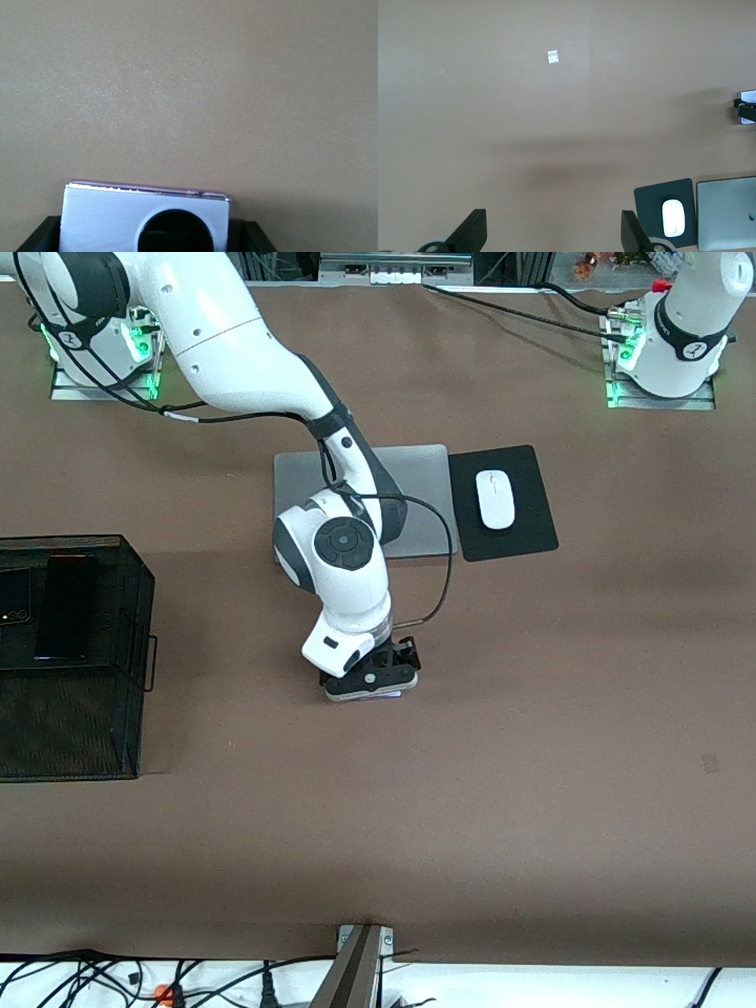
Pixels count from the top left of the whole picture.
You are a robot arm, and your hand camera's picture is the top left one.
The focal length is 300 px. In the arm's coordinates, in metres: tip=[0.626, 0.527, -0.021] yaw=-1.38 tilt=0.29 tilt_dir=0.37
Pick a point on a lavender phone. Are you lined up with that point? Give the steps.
Lavender phone: at (145, 239)
Where the gripper would land: (154, 225)
Error right in the picture ~ 0.001 m
Error up in the picture ~ 0.002 m
Picture right, in the arm's axes = (cos(yaw), sin(yaw)) = (cos(-1.38), sin(-1.38)) = (0.190, -0.982)
Picture up, in the arm's axes = (-sin(yaw), cos(yaw)) = (0.982, 0.190)
Move = error right * picture right + error up * picture up = 0.001 * (0.190, -0.982) + 0.002 * (0.982, 0.190) = (0.002, -0.001) m
New position = tip + move = (0.626, 0.527) + (0.002, -0.001) = (0.628, 0.526) m
Distance to move = sqrt(0.002**2 + (-0.001)**2) = 0.002 m
Lined up (within 0.02 m)? 0.002 < 0.02, so yes
